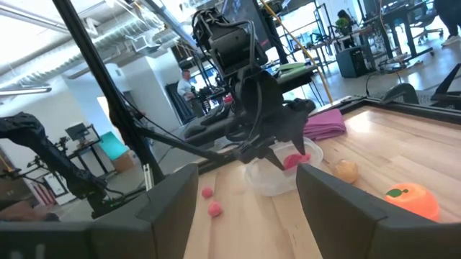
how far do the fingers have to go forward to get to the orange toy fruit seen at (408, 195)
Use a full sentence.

The fingertips would come level with the orange toy fruit seen at (408, 195) after a forward move of 14.2 centimeters.

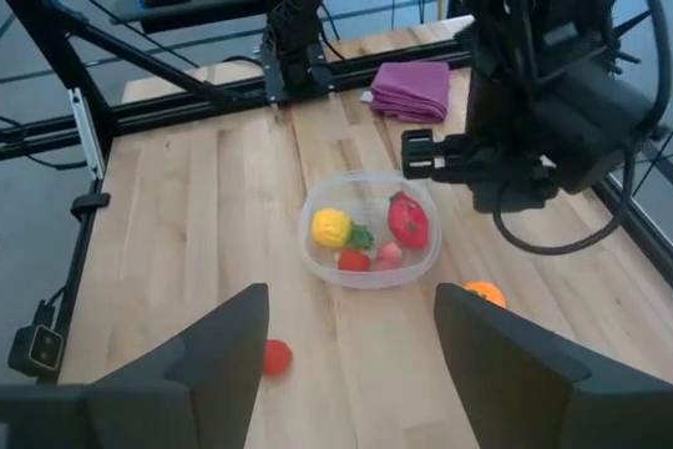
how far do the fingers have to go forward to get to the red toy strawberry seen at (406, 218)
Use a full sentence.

The fingertips would come level with the red toy strawberry seen at (406, 218) after a forward move of 38.2 centimeters.

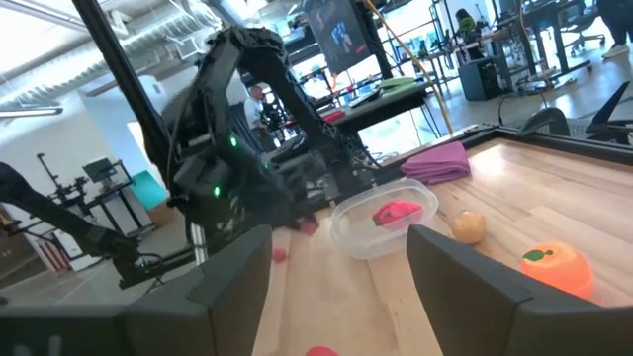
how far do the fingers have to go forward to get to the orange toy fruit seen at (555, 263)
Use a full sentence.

The fingertips would come level with the orange toy fruit seen at (555, 263) after a forward move of 14.1 centimeters.

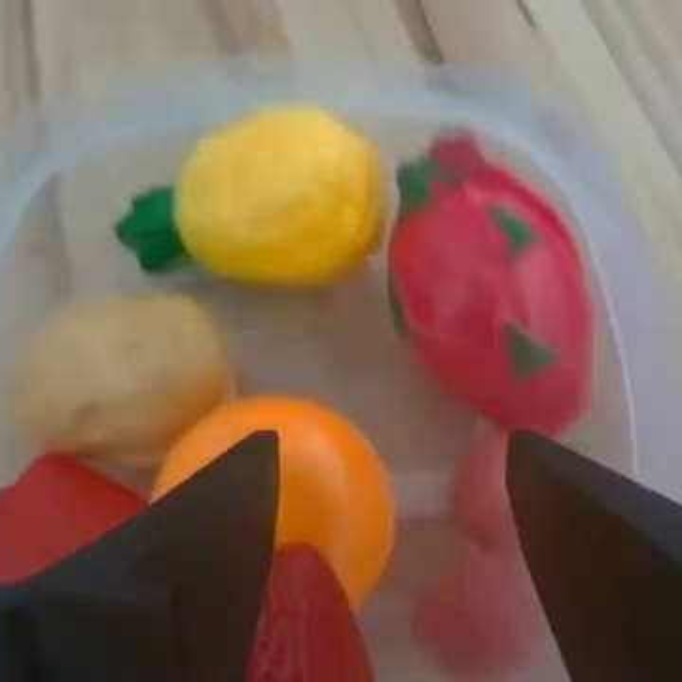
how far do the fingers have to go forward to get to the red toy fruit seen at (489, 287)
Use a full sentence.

The fingertips would come level with the red toy fruit seen at (489, 287) after a forward move of 4.0 centimeters.

